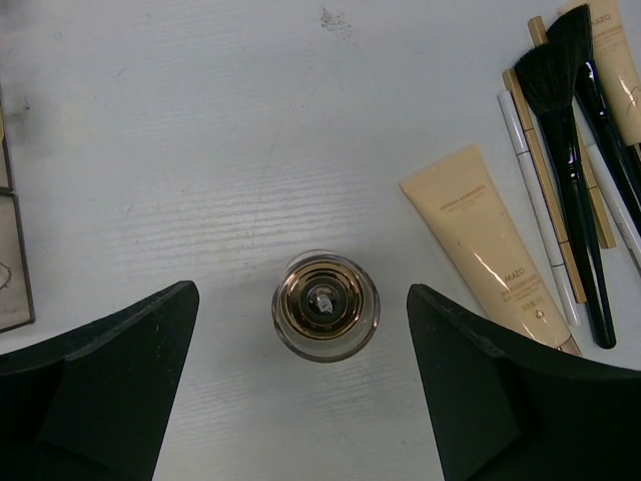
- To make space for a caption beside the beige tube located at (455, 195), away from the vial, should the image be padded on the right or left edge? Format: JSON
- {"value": "right"}
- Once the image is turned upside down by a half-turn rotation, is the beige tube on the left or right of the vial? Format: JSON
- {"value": "left"}
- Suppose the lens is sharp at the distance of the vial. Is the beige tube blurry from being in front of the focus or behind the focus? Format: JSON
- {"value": "behind the focus"}
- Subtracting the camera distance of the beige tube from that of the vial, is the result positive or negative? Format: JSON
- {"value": "negative"}
